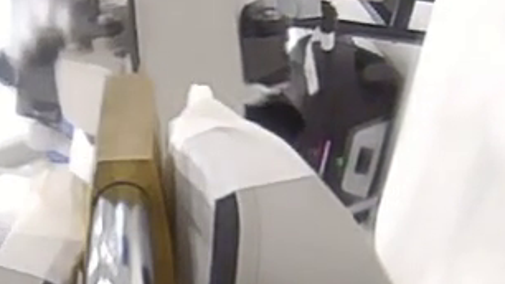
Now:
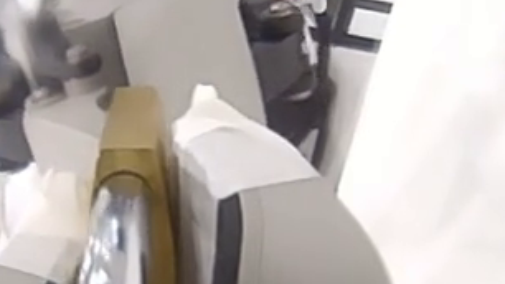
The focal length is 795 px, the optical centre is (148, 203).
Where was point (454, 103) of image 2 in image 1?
[488, 107]
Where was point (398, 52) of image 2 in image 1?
[438, 54]
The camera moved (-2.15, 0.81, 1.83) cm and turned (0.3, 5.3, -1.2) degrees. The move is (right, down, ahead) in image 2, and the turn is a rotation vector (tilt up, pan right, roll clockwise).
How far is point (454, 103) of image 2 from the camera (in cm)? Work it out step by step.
Same point in image 1: (488, 107)
Lens distortion: too large to triangulate
Depth ≈ 46.8 cm
